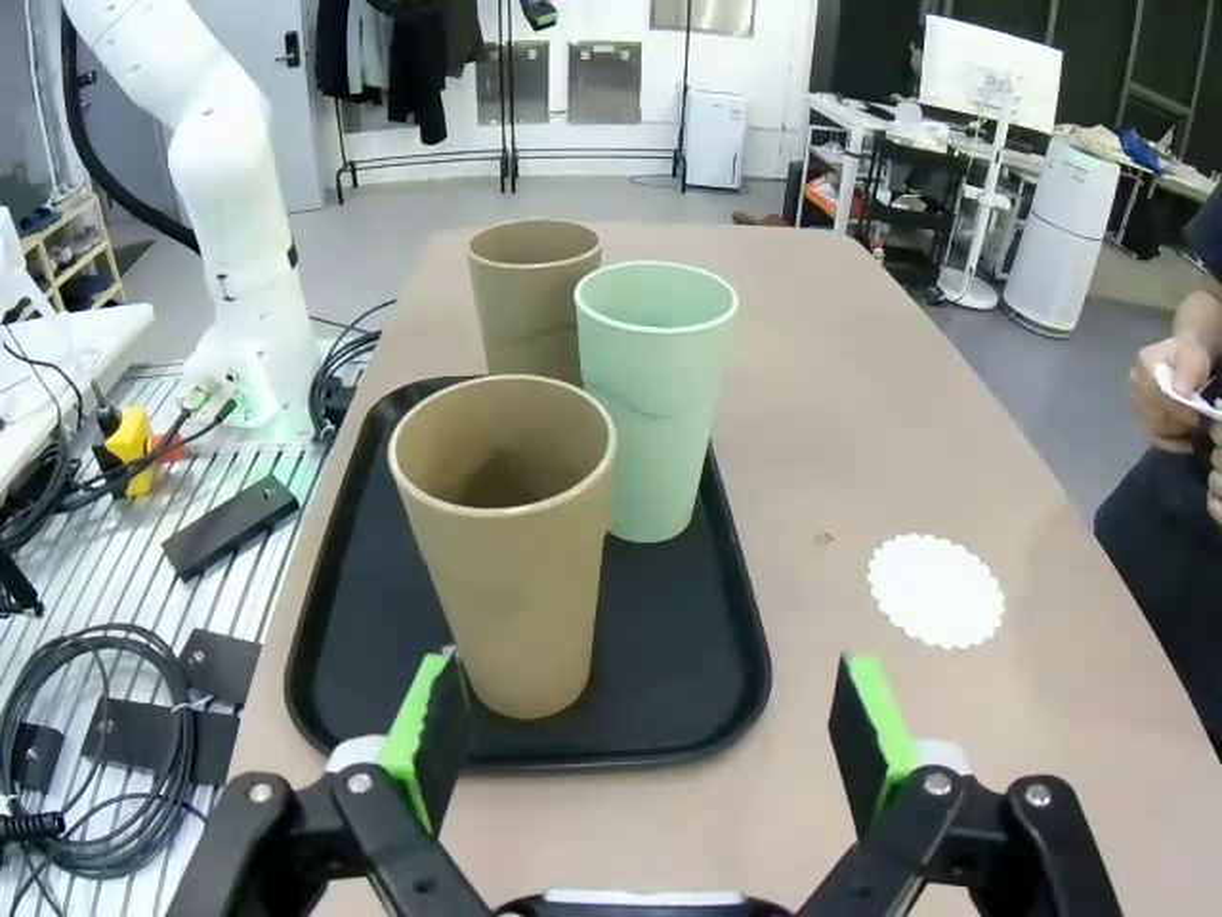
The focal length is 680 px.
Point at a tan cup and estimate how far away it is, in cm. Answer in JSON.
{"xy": [503, 459], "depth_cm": 31.4}
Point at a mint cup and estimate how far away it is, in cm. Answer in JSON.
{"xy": [676, 363], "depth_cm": 33.6}
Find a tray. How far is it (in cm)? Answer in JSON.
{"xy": [680, 679], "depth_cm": 36.0}
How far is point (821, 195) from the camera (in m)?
2.973
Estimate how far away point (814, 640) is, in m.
0.382
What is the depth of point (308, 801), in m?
0.091
